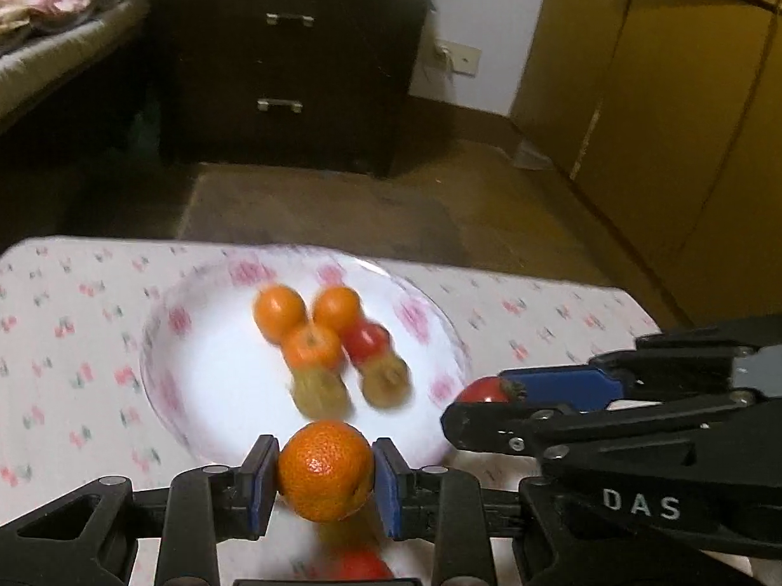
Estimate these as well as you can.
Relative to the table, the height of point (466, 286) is 2.1 cm.
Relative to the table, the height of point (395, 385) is 2.9 cm.
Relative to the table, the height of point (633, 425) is 14.3 cm.
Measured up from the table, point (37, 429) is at 0.0 cm.
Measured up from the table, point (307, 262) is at 3.3 cm.
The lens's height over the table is 21.6 cm.
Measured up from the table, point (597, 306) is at 2.4 cm.
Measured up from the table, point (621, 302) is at 2.6 cm.
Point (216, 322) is 1.6 cm above the table.
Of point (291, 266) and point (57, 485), point (291, 266) is higher.
